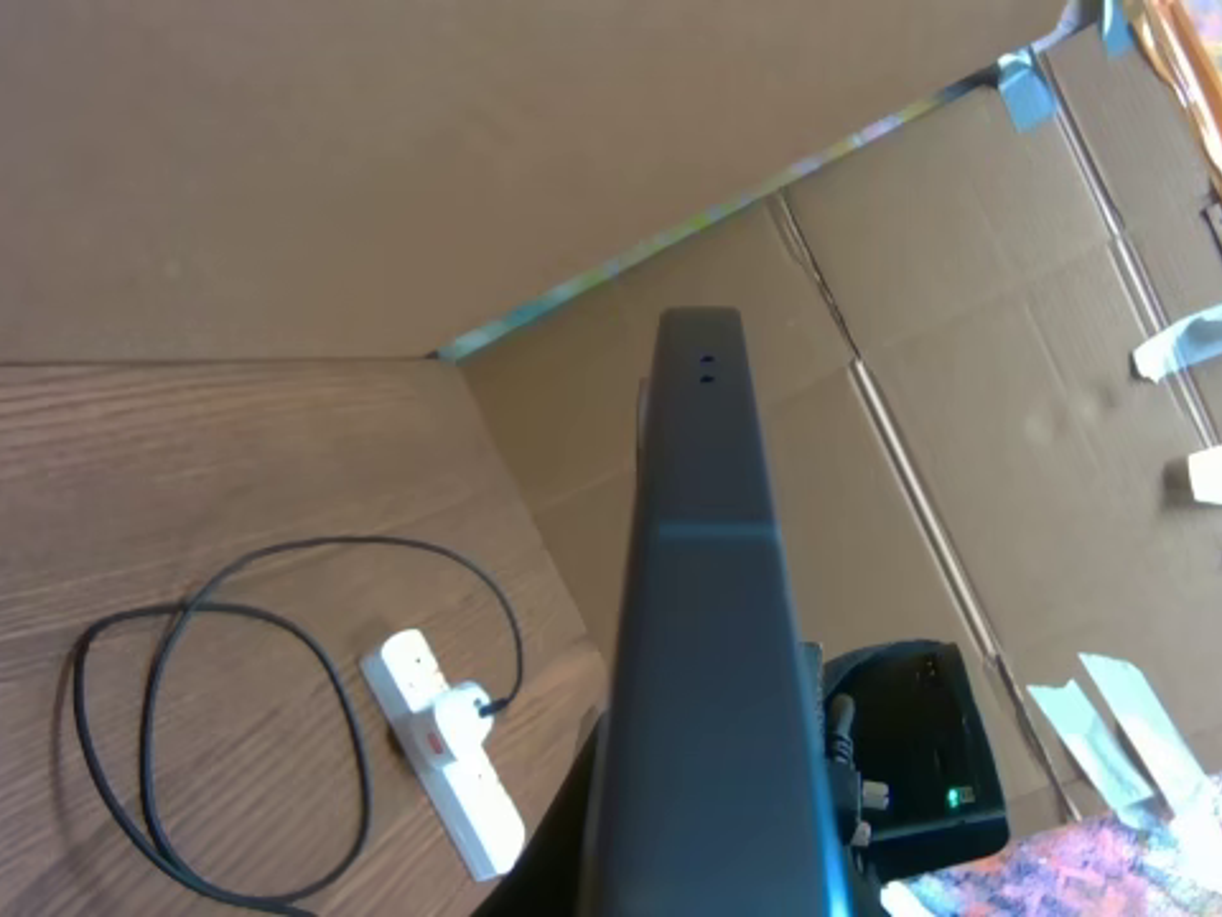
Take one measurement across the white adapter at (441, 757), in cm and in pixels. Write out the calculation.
Physical size ≈ 6.1 cm
Endpoints: (417, 771), (487, 734)
Apparent size = √((487 - 417)² + (771 - 734)²) = 79 px
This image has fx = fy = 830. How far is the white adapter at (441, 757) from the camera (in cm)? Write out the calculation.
Depth = focal length · physical size / apparent size = 830 · 6.1 / 79 = 64.1 cm
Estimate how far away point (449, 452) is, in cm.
92.0
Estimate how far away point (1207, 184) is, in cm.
85.2
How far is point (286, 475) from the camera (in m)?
0.661
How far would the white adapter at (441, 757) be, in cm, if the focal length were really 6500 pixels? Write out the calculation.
Depth = focal length · physical size / apparent size = 6500 · 6.1 / 79 = 501.9 cm
